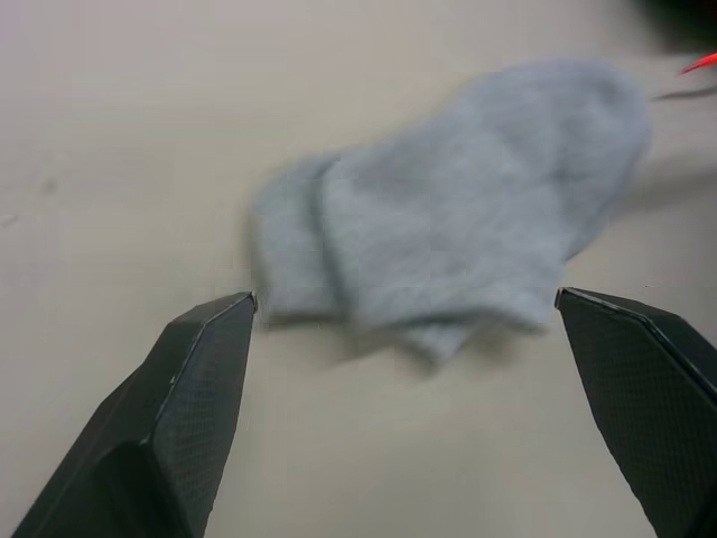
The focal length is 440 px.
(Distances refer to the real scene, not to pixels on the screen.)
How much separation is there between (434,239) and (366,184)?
30mm

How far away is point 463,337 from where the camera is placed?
146 millimetres

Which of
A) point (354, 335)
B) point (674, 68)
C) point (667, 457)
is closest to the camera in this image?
point (667, 457)

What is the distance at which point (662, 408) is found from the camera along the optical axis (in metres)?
0.066

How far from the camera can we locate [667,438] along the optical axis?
0.065 metres

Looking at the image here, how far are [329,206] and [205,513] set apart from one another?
99mm

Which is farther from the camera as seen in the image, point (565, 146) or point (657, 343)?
point (565, 146)

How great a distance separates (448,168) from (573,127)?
2.63 inches

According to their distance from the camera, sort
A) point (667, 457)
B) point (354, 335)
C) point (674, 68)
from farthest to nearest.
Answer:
point (674, 68)
point (354, 335)
point (667, 457)

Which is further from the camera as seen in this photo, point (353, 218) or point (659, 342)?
point (353, 218)

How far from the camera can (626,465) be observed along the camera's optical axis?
0.244 feet

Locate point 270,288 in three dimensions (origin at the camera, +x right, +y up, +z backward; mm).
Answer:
(-28, -6, -141)

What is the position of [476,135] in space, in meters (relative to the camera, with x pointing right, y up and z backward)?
(0.046, 0.052, -0.170)

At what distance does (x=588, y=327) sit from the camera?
0.088m

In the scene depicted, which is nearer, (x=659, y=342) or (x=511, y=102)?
(x=659, y=342)

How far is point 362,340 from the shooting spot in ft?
0.464

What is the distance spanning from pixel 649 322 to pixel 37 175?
0.578 ft

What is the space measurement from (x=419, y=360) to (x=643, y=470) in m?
0.077

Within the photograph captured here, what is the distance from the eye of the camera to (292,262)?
0.145 m

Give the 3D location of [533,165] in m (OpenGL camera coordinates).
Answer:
(0.071, 0.042, -0.179)

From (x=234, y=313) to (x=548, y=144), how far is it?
0.153m

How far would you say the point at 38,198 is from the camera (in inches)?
5.65

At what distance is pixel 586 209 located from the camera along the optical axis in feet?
0.590
